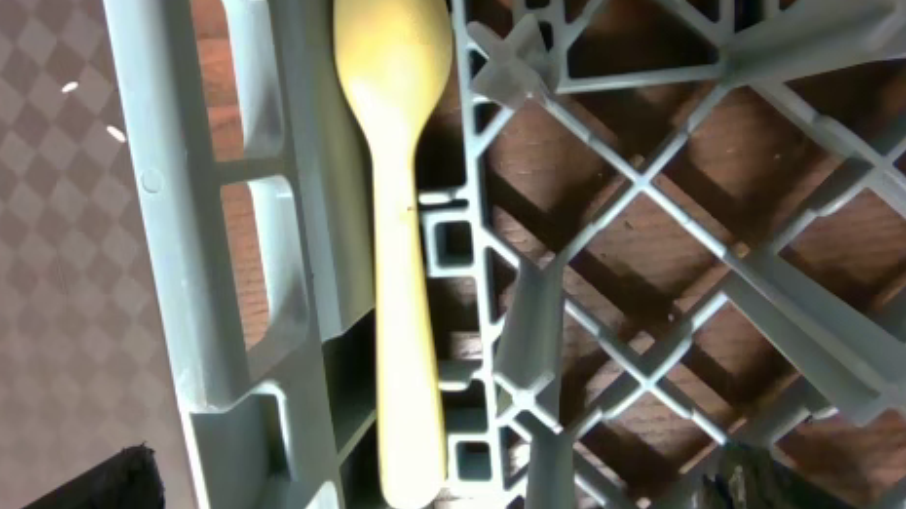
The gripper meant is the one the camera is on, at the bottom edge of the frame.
The cream-coloured spoon: how far in front of the fingers, along the direction the hand points, in millimetres?
=> 86 mm
Relative to the gripper, how far over to the left or right is the cream-coloured spoon, in millimetres?
=> 8 mm to the left
In the wrist cam, what up/down offset separates the end effector's pointing axis from the cream-coloured spoon, in millimetres?
=> 60 mm up
